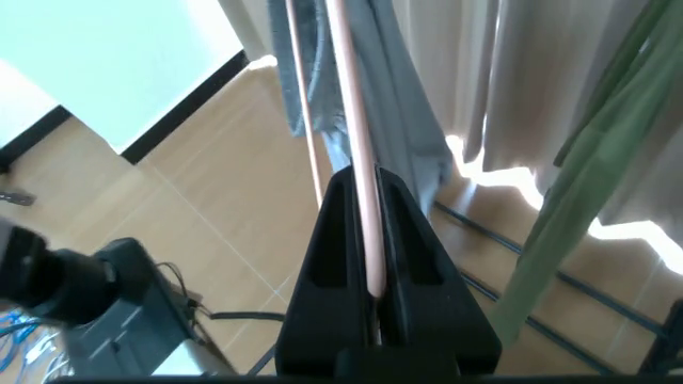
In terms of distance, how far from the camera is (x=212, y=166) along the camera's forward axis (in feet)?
4.98

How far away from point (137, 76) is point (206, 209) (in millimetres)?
701

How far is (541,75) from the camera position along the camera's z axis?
2.529ft

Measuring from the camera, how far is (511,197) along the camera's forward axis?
1.09m

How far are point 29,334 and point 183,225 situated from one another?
70.4cm

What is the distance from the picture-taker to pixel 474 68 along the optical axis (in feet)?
2.87

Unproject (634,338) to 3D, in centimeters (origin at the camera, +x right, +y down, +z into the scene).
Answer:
(71.4, 34.8, 81.5)

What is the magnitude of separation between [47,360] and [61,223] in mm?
660

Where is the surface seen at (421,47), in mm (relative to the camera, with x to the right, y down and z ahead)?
(220, -384, 903)

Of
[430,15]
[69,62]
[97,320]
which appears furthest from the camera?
[69,62]

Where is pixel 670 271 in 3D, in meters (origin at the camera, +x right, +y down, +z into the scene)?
(0.839, 0.196, 0.853)

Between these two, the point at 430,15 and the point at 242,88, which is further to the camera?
the point at 242,88

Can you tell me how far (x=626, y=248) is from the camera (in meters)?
0.91

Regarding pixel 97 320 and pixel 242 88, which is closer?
pixel 97 320

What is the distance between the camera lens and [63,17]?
1.26 m

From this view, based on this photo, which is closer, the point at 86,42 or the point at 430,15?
the point at 430,15

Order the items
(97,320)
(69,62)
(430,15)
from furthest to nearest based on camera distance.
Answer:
1. (69,62)
2. (430,15)
3. (97,320)

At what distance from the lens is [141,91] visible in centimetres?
157.4

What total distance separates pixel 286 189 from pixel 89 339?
947 millimetres

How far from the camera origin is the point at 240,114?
5.327 ft

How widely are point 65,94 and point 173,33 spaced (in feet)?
1.67

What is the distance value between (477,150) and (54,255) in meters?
1.10

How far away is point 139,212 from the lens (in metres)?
1.52
